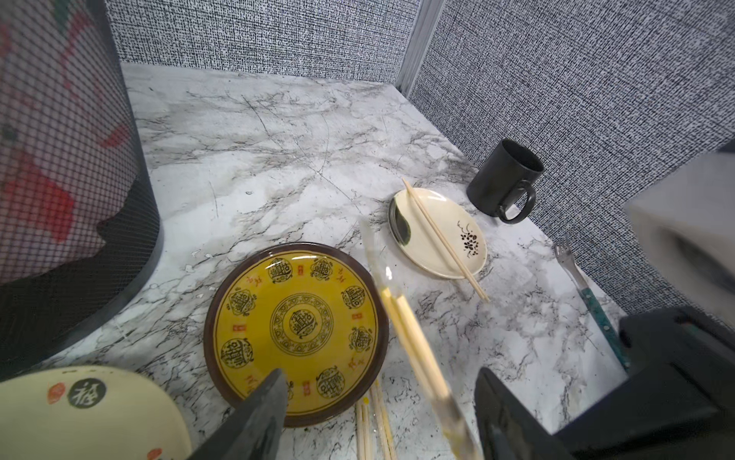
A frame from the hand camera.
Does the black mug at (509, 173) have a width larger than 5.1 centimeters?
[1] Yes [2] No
1

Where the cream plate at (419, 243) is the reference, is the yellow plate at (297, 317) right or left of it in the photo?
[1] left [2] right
1

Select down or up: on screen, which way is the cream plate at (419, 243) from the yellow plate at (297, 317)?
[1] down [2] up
2

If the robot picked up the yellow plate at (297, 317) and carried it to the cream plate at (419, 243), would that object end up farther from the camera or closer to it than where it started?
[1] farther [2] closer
1

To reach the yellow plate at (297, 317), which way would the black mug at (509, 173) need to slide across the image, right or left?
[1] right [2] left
2

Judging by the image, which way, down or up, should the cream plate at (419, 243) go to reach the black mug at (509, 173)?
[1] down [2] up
2

